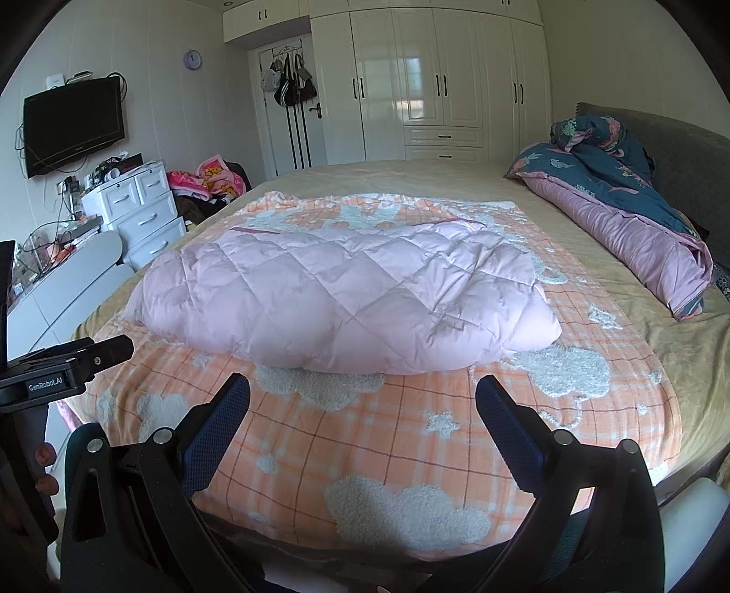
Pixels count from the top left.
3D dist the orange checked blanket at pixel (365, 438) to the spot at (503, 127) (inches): 116.9
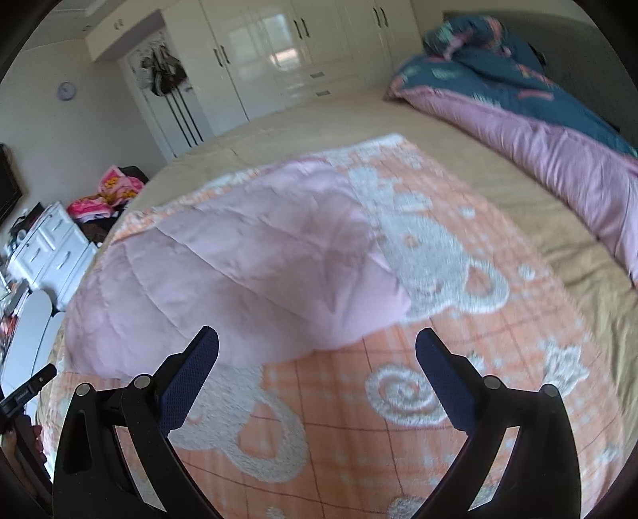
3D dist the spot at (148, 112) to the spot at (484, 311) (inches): 144.1
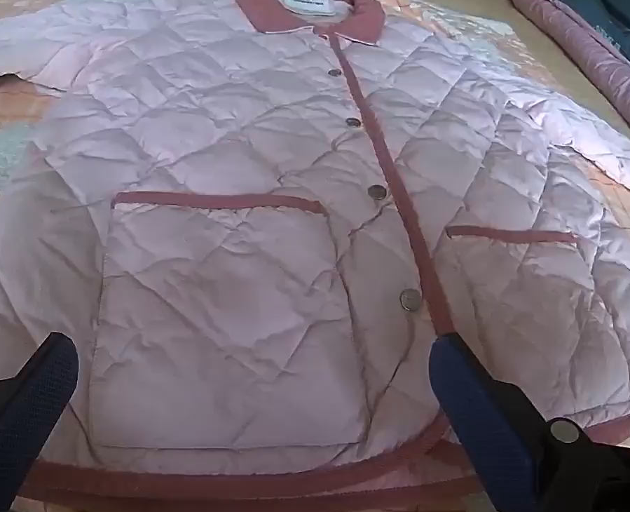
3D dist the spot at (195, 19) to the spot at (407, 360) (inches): 18.3
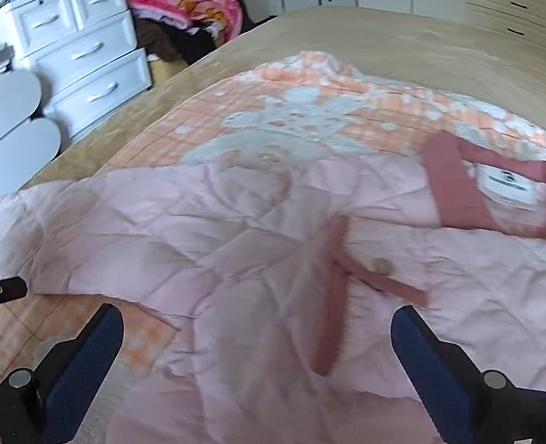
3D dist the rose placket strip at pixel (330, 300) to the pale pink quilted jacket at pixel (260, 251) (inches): 3.5
